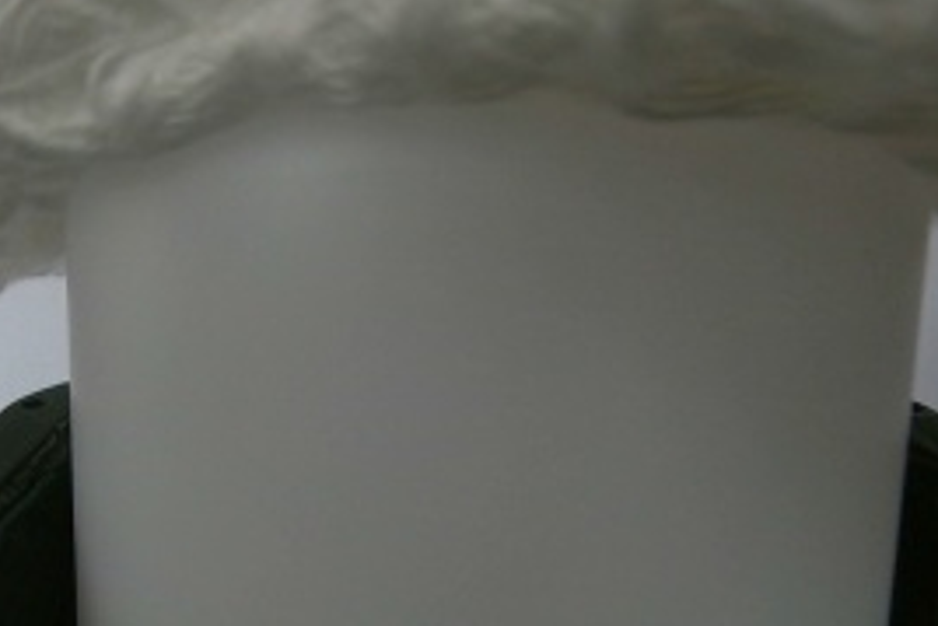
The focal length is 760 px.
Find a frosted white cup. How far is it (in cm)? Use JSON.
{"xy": [491, 508], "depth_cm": 5.9}
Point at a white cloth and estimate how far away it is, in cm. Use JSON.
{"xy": [369, 89], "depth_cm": 5.6}
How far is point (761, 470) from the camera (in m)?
0.06
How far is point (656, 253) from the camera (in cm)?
5.8
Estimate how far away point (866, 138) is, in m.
0.06
